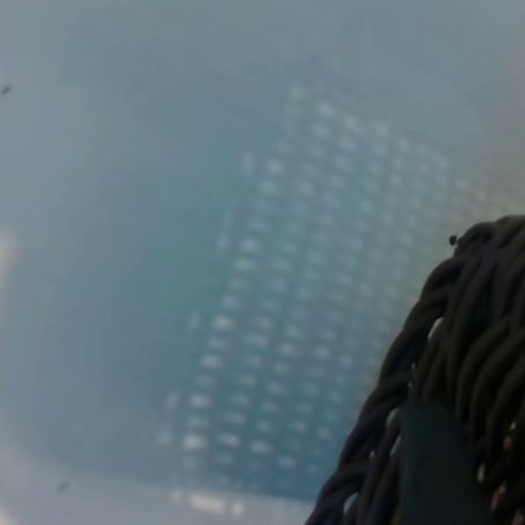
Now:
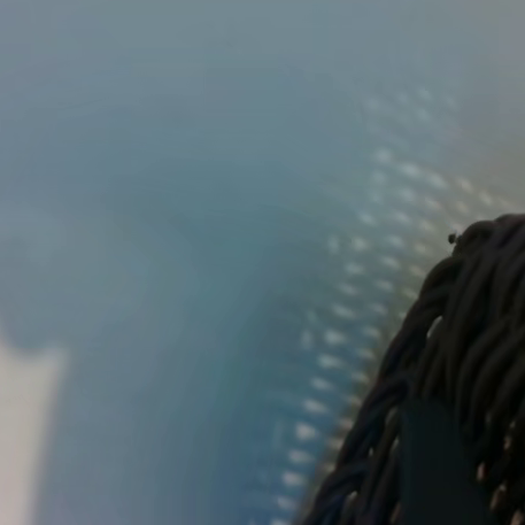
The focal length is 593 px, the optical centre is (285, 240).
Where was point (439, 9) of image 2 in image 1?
out of view
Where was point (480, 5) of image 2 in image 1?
out of view
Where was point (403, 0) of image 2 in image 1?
out of view
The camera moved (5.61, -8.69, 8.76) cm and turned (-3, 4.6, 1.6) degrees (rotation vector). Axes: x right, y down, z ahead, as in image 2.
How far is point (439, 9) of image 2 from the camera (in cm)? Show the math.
Same point in image 1: out of view, so can't triangulate
Depth ≈ 17.0 cm
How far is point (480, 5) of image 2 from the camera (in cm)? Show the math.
Same point in image 1: out of view, so can't triangulate
Depth ≈ 17.6 cm
